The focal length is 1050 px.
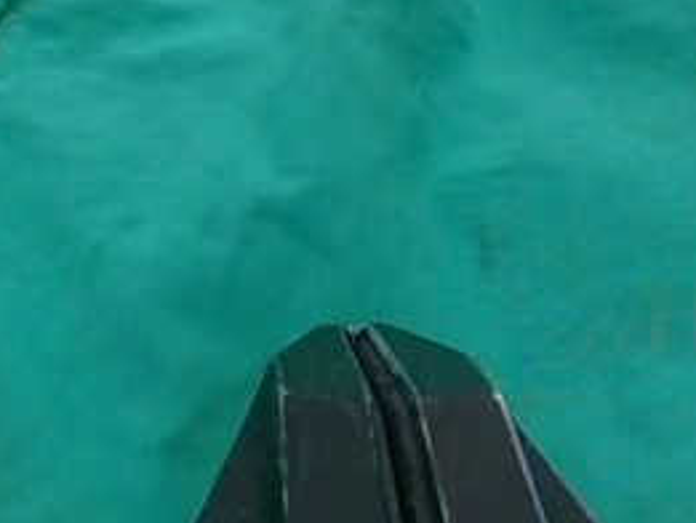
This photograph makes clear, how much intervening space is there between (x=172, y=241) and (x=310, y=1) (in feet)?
0.123

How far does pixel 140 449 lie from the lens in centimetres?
9.1

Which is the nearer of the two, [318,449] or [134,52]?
[318,449]

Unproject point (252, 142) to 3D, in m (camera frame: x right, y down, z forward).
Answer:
(-0.010, -0.012, 0.110)

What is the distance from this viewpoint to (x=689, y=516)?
0.091 metres

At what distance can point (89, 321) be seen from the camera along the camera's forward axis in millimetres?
96

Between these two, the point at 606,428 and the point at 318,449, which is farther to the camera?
the point at 606,428

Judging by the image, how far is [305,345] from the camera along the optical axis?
0.082m

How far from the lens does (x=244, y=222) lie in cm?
10.4

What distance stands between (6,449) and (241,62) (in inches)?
2.03

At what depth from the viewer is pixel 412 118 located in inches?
4.66

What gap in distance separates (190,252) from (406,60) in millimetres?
37

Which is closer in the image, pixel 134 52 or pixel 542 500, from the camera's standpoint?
pixel 542 500

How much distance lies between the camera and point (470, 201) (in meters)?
0.113

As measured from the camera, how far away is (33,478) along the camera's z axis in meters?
0.087

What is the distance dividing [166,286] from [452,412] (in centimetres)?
3.6

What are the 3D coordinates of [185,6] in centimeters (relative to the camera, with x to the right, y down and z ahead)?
(-1.9, -3.0, 12.2)

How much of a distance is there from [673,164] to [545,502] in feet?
0.182

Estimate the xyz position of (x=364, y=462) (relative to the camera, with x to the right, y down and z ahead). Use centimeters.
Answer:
(0.1, 1.3, 6.9)

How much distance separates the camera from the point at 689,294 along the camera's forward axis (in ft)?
0.346
